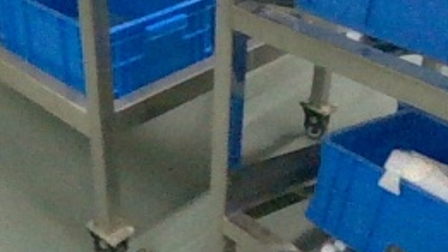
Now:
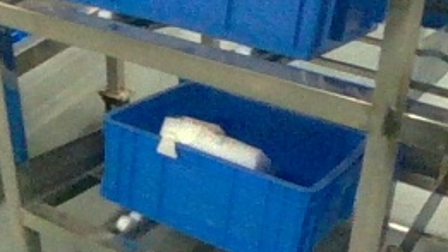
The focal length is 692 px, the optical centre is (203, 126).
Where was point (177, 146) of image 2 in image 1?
[402, 183]
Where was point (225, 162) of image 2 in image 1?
out of view
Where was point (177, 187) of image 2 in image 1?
[393, 225]
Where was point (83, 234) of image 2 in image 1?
out of view
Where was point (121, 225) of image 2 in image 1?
out of view
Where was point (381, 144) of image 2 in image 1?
out of view
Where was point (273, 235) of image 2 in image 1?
out of view
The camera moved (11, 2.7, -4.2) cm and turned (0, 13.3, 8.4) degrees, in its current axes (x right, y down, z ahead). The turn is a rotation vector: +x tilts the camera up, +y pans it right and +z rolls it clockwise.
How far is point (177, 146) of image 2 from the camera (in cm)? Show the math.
Match in image 1: (402, 183)
Lens distortion: small
Without the rotation = (402, 183) rotated by (0, -13.3, -8.4) degrees = (243, 164)
Shift in x = 243 − 177 = 66 px
Pixels from centre = 243 − 203 = 40 px
Depth = (focal length × move right − pixels from centre × move ahead) ÷ shift = (692 × 11 − 40 × (-4.2)) ÷ 66 = (7612 − (-168)) ÷ 66 = 7780 ÷ 66 = 117.9 cm
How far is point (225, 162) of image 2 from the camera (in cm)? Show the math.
Match in image 1: out of view, so can't triangulate
Depth by eye ≈ 114.7 cm
